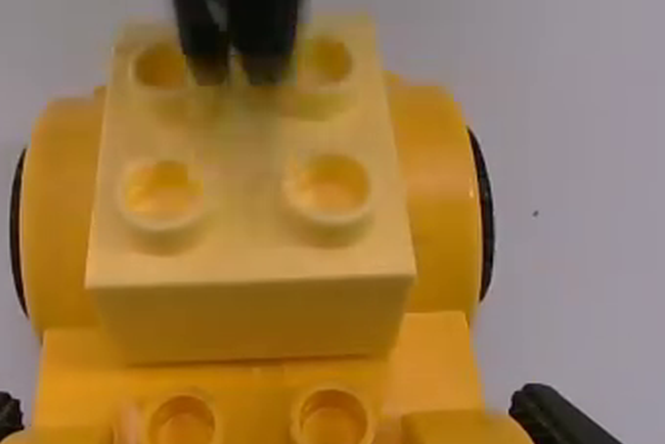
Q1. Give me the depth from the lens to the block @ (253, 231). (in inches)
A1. Approximately 3.0 inches.

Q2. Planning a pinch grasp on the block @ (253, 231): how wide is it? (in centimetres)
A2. That'd be about 3.2 centimetres.

